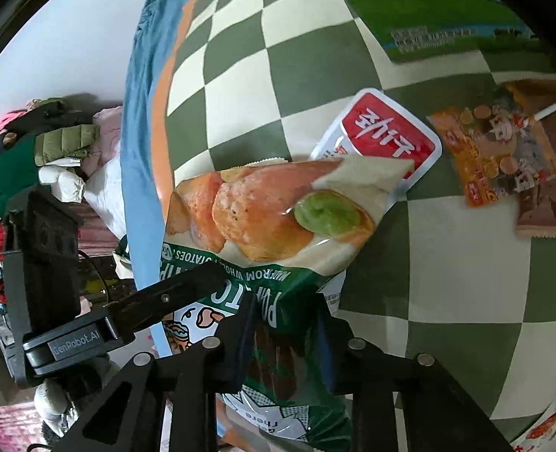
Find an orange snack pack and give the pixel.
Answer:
(499,149)

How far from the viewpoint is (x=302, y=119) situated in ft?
0.48

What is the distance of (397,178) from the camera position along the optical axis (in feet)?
0.32

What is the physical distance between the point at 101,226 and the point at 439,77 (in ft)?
5.90

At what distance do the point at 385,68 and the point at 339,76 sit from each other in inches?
1.22

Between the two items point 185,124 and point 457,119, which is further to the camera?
point 185,124

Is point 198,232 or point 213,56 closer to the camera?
point 198,232

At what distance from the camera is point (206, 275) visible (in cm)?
12.3

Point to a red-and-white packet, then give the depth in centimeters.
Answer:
(390, 134), 11.5 centimeters

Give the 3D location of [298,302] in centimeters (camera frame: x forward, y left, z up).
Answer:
(10.4, -0.9, -3.5)

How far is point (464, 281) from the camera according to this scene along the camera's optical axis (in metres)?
0.09

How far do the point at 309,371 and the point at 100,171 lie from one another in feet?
5.13

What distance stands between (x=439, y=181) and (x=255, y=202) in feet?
0.32

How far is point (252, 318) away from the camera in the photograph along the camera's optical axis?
3.74 inches

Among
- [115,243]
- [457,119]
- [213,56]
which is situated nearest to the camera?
[457,119]

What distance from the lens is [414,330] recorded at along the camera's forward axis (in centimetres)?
10.9

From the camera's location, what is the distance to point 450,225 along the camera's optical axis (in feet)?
0.32

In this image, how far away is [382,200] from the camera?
0.10 meters

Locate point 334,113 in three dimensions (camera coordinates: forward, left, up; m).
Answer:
(0.133, -0.035, 0.071)
